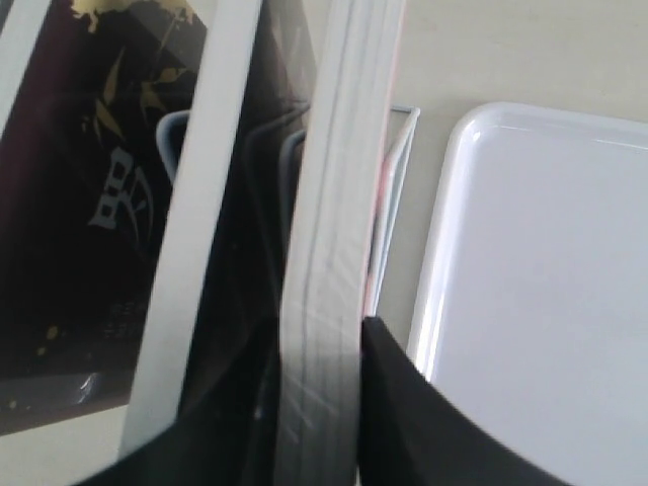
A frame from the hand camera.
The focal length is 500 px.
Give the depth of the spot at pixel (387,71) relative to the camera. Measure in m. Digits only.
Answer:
0.095
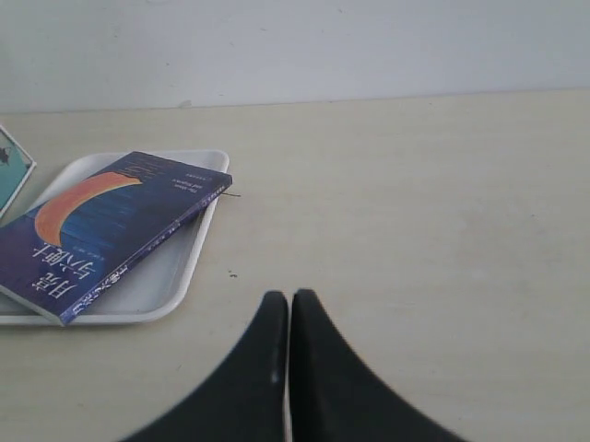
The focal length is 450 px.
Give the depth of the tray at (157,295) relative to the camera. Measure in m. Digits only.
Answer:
0.371
